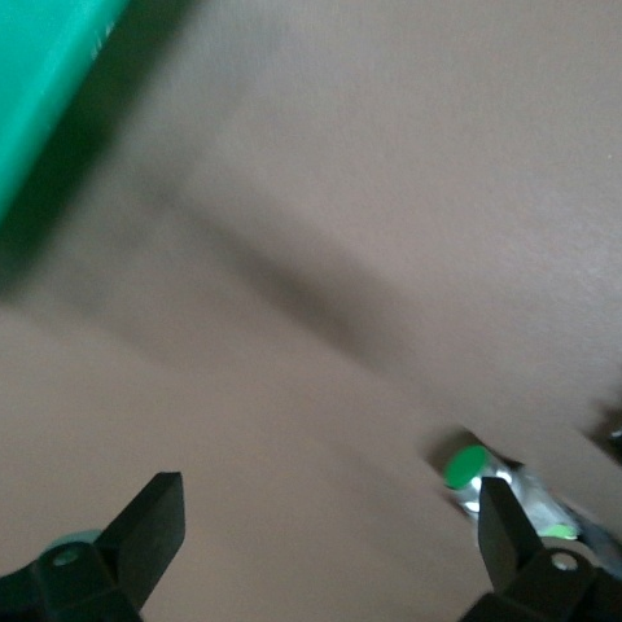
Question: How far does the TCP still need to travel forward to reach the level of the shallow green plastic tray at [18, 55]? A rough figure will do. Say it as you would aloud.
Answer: five centimetres

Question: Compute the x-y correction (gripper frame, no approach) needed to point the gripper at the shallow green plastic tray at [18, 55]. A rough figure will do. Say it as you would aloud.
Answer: left: thirteen centimetres / up: sixteen centimetres

